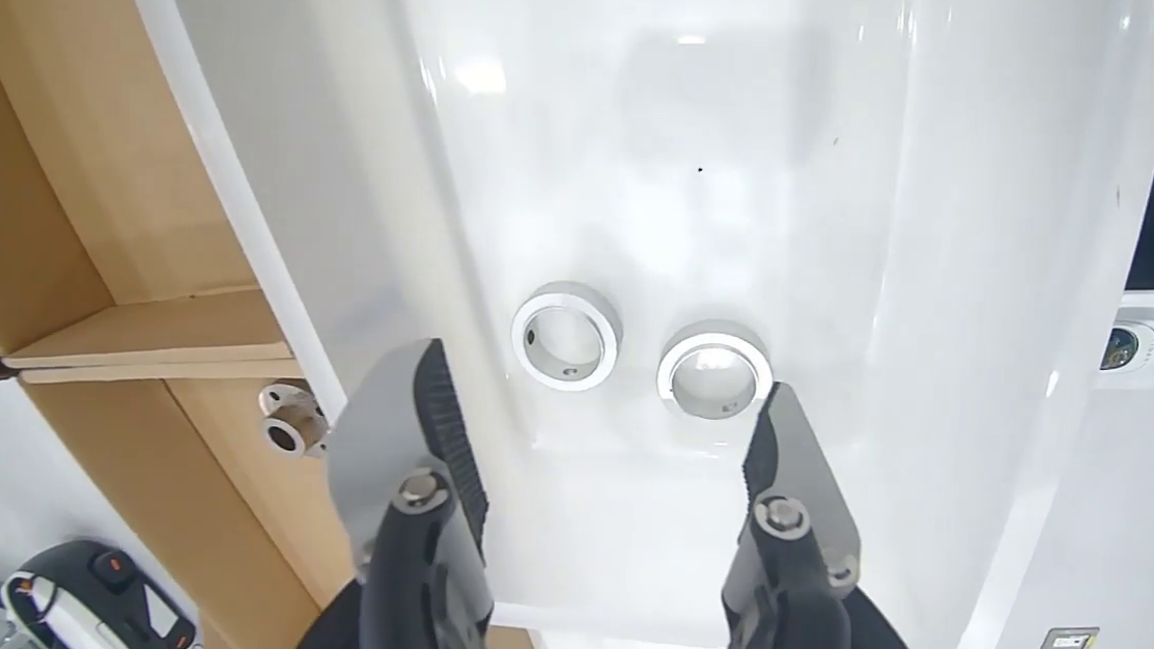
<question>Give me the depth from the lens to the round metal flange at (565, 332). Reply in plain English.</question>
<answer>About 23.0 centimetres.</answer>
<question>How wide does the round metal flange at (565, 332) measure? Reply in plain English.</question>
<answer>It measures about 4.8 centimetres.</answer>
